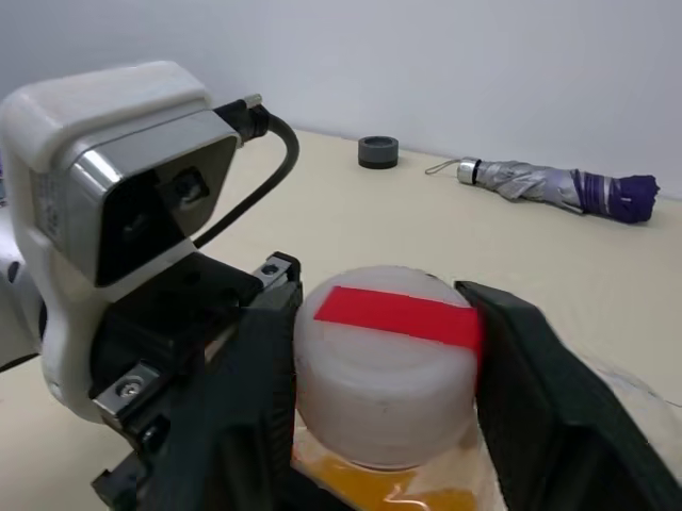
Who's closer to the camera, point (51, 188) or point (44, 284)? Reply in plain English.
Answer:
Looking at point (51, 188) and point (44, 284), what sits nearer the lens is point (51, 188).
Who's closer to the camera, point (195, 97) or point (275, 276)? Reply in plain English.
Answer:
Looking at point (195, 97) and point (275, 276), what sits nearer the lens is point (195, 97).
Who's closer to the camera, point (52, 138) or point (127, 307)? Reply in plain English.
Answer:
Looking at point (52, 138) and point (127, 307), what sits nearer the lens is point (52, 138).
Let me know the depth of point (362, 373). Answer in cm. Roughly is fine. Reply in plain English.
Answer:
Point (362, 373) is at a depth of 7 centimetres.
